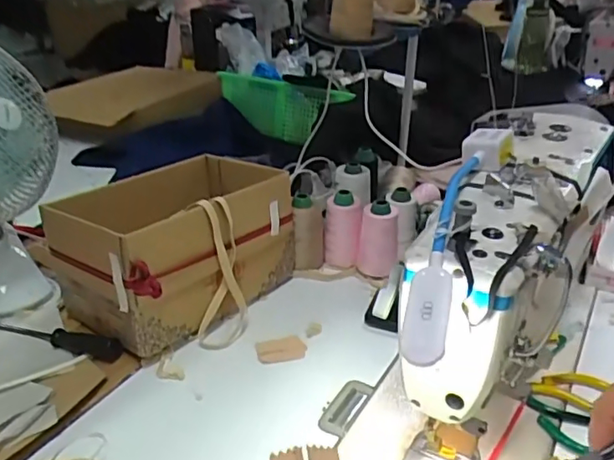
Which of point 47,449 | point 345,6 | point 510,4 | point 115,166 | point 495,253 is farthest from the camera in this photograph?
point 510,4

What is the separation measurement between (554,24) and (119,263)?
172.0cm

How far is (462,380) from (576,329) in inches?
12.51

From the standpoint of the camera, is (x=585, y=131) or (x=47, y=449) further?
(x=585, y=131)

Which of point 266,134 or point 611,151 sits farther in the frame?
point 266,134

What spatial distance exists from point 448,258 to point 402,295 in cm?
5.5

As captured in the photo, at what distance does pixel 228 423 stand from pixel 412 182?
1.879 ft

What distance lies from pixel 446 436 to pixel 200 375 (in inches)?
10.48

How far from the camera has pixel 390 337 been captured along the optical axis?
0.684 m

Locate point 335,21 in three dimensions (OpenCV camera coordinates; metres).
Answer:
(0.037, -0.266, 0.733)

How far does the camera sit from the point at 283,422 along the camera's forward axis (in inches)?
22.94

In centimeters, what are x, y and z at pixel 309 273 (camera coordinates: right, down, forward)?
(0.4, 6.0, 80.3)

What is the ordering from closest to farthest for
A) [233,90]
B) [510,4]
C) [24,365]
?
[24,365], [233,90], [510,4]

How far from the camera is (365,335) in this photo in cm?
69.3

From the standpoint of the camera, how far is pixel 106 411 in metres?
0.585

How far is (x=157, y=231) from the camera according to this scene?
60.5 cm

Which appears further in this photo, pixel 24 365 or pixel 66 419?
pixel 24 365

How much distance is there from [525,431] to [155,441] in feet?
1.203

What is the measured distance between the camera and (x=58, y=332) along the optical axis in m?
0.670

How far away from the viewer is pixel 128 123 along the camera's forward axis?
122.4 cm

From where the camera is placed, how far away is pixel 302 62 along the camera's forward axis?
1.504 meters

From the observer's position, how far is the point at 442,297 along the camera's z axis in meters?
0.400

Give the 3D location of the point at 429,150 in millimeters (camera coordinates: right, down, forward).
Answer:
(236, -154, 1108)
